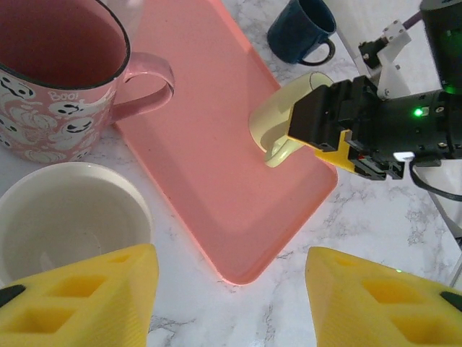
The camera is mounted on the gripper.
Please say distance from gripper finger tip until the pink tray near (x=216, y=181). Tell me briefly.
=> 23.6 centimetres away.
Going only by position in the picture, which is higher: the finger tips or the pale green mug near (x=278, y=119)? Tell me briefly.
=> The pale green mug near (x=278, y=119) is higher in the picture.
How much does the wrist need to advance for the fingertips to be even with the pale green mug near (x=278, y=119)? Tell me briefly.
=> 26.7 centimetres in the pointing direction.
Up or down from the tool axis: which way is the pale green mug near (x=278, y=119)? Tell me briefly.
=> Shift down.
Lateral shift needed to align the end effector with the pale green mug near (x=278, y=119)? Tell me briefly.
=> Something like 5.3 centimetres right.
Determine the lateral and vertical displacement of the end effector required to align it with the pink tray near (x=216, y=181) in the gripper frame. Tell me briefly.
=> Shift 2.0 centimetres left and 9.9 centimetres down.
